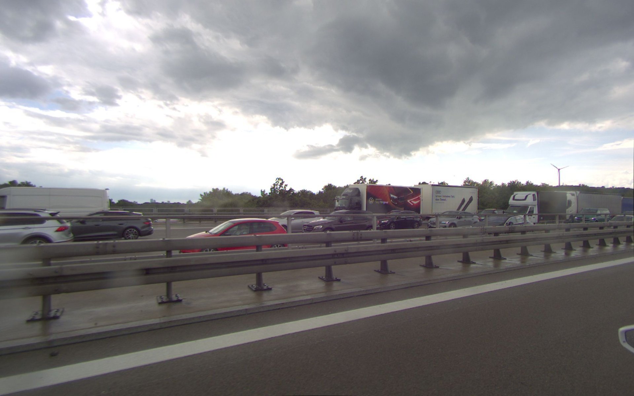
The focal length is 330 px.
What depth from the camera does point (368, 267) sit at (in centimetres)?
654

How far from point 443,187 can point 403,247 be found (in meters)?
30.4

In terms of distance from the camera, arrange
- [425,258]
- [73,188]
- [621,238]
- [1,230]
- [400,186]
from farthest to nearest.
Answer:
1. [400,186]
2. [73,188]
3. [621,238]
4. [1,230]
5. [425,258]

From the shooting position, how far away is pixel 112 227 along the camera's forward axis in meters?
15.8

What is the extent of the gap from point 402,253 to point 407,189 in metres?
26.5

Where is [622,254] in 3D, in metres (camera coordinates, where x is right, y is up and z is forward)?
(8.85, -1.53, 9.49)

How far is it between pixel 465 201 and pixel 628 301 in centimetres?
3364

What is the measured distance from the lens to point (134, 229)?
16.4 meters

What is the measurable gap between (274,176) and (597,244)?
54630mm

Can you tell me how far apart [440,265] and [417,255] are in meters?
0.99

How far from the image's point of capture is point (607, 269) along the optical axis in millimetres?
7343

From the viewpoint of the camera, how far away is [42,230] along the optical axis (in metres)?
11.3

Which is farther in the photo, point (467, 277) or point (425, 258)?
point (425, 258)

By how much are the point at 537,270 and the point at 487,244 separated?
3.95ft

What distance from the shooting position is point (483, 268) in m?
7.06

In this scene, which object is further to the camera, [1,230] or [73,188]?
[73,188]

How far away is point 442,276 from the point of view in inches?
252

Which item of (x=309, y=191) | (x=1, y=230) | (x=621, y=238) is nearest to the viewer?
(x=1, y=230)

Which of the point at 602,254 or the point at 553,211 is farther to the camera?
the point at 553,211

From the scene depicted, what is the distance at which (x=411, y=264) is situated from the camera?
7022 millimetres

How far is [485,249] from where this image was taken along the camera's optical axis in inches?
370

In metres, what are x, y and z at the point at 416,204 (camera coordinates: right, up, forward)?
(9.70, -0.42, 32.56)

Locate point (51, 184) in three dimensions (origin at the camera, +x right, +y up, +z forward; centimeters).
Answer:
(-1459, 80, 1767)
